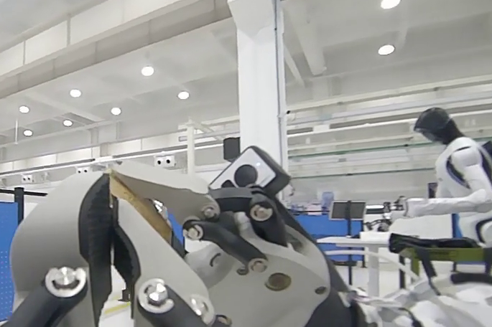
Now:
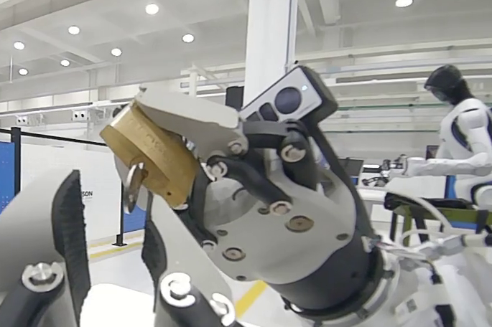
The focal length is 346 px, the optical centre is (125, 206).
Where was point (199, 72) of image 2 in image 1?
[196, 126]
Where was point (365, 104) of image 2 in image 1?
[361, 147]
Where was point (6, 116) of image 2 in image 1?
[12, 175]
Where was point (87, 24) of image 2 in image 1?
[87, 87]
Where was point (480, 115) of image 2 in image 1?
[473, 153]
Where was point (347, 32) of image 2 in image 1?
[335, 81]
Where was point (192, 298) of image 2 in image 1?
moved
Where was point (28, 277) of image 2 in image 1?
moved
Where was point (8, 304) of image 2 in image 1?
on the gripper
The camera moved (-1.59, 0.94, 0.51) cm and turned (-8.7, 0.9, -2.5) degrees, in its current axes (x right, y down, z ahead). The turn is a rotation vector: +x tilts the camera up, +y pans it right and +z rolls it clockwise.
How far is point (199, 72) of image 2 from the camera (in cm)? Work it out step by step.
Match in image 1: (196, 126)
Lens distortion: small
Without the rotation = (196, 126) rotated by (8.7, -0.9, 2.5) degrees = (198, 72)
Shift in x = 198 - 199 = -1 px, too small to triangulate
Depth by eye ~ 630.5 cm
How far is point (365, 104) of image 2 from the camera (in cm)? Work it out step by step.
Match in image 1: (361, 147)
Lens distortion: too large to triangulate
Depth by eye ~ 583.6 cm
